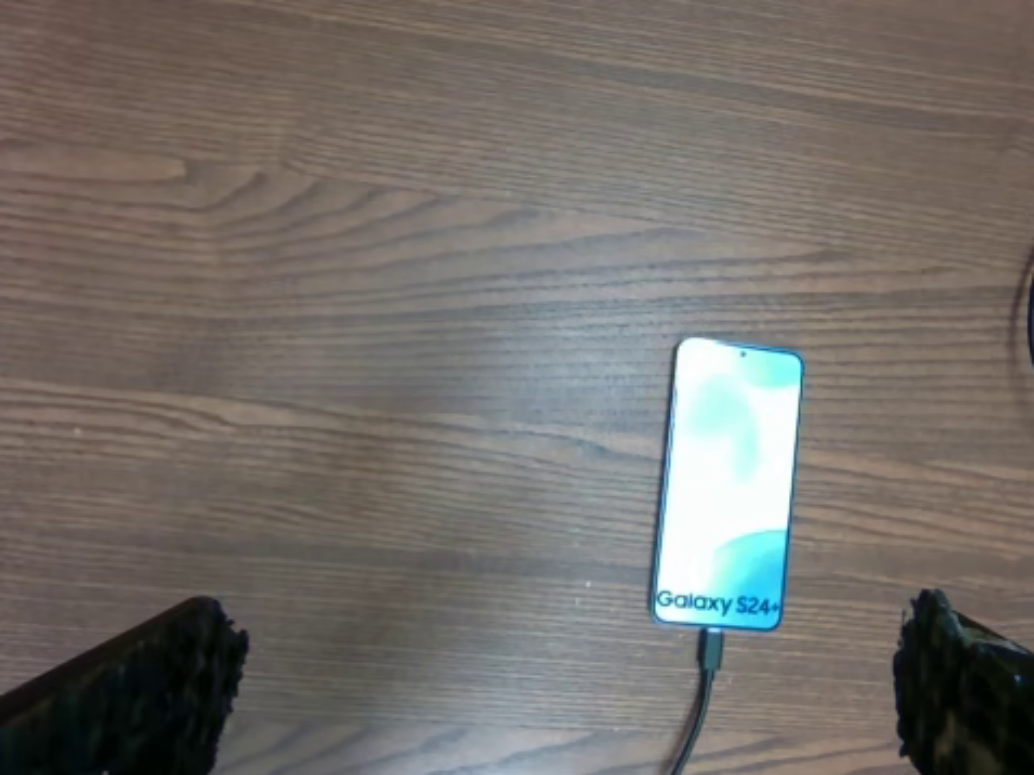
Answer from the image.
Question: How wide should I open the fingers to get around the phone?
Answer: 7.4 centimeters.

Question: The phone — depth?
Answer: 40.0 centimeters.

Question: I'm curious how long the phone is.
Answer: 15.8 centimeters.

